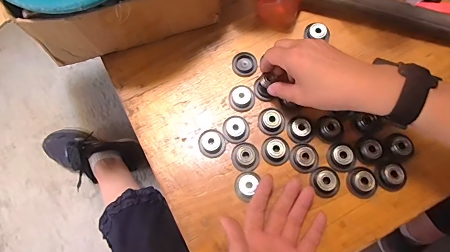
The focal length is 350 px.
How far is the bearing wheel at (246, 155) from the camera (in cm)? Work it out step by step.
Edge pixels: (245, 143), (245, 171)
Real size: about 3.4 cm
Apparent size = 171 - 143 = 28 px
Distance = focal length * real size / apparent size = 350 * 3.4 / 28 = 42.5 cm
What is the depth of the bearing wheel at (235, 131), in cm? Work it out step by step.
Edge pixels: (235, 116), (235, 143)
Real size: about 3.4 cm
Apparent size = 143 - 116 = 27 px
Distance = focal length * real size / apparent size = 350 * 3.4 / 27 = 44.1 cm
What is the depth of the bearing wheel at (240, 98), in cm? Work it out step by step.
Edge pixels: (242, 85), (242, 112)
Real size: about 3.4 cm
Apparent size = 112 - 85 = 27 px
Distance = focal length * real size / apparent size = 350 * 3.4 / 27 = 44.1 cm
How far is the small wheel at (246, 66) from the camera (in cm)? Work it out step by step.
Edge pixels: (231, 65), (257, 65)
Real size: about 3.5 cm
Apparent size = 257 - 231 = 26 px
Distance = focal length * real size / apparent size = 350 * 3.5 / 26 = 47.1 cm
